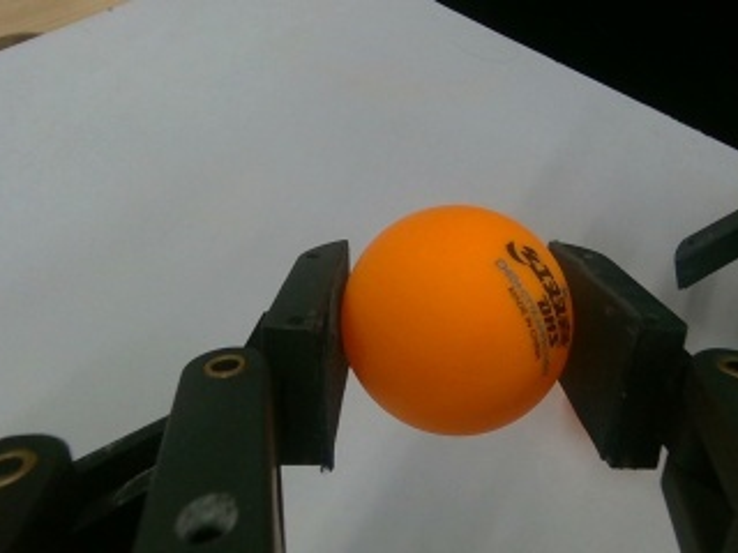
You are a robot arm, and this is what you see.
Guess how far the point at (42, 418) is from the lens.
a: 343 millimetres
b: 181 millimetres
b: 181 millimetres
So how far away from us is the orange ball at (457, 319) in this picture?
a: 80 millimetres
b: 49 millimetres
a: 80 millimetres
how far between the orange ball at (457, 319) and the point at (699, 314)
a: 434 millimetres
b: 244 millimetres
c: 137 millimetres
b: 244 millimetres
